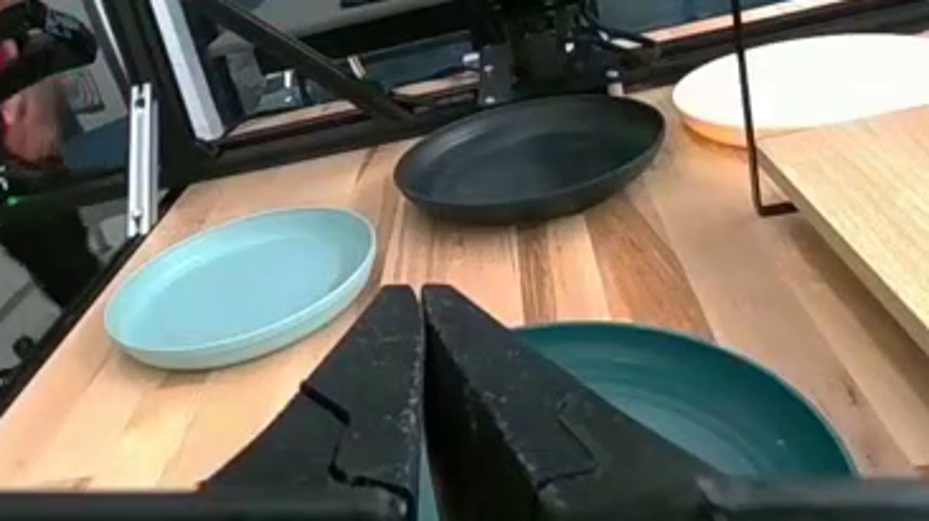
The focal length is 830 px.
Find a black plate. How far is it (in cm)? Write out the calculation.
Pixel: (534, 158)
Opposite edges: (397, 183), (660, 139)
Apparent size = √((660 - 397)² + (183 - 139)²) = 267 px
Real size ≈ 18.9 cm
Distance = focal length × real size / apparent size = 830 × 18.9 / 267 = 58.8 cm
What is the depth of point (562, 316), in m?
0.441
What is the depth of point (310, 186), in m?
0.726
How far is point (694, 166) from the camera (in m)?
0.563
